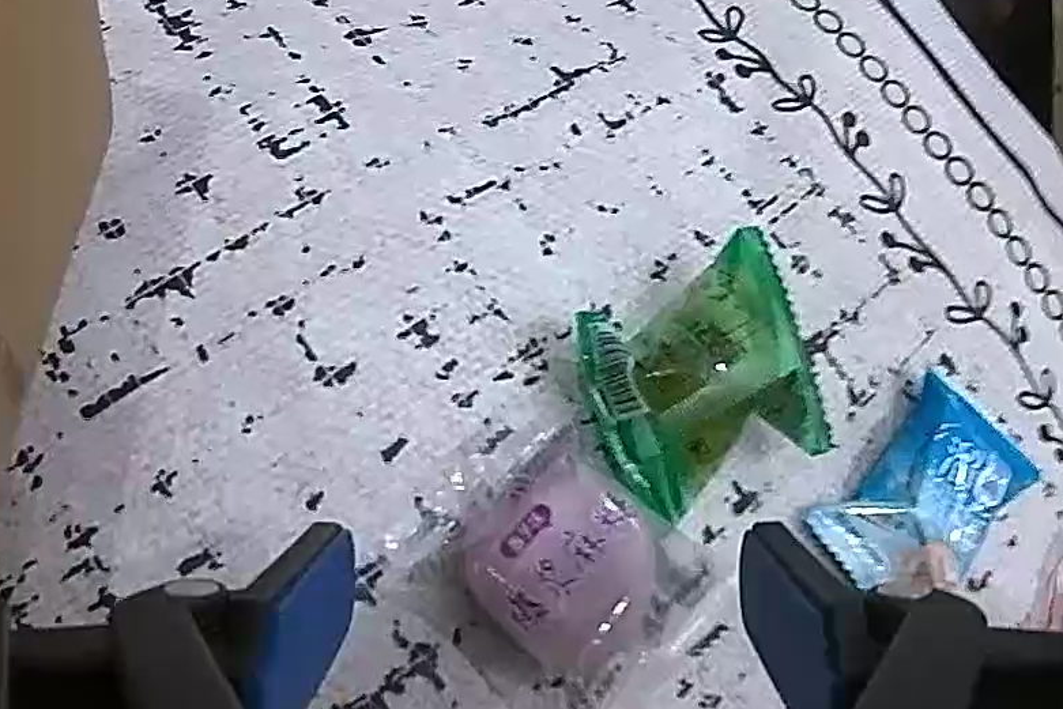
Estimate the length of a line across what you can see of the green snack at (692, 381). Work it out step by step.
True size: about 4.9 cm
Edge pixels: (590, 429), (799, 332)
Apparent size = sqrt((799 - 590)^2 + (429 - 332)^2) = 230 px
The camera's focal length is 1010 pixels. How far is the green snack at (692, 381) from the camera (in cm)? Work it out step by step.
Distance from the camera = focal length * true size / apparent size = 1010 * 4.9 / 230 = 21.5 cm
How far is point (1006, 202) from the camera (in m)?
0.306
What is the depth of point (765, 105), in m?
0.297
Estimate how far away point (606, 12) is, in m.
0.301
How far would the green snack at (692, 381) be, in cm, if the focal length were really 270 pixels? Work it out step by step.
Distance from the camera = focal length * true size / apparent size = 270 * 4.9 / 230 = 5.8 cm
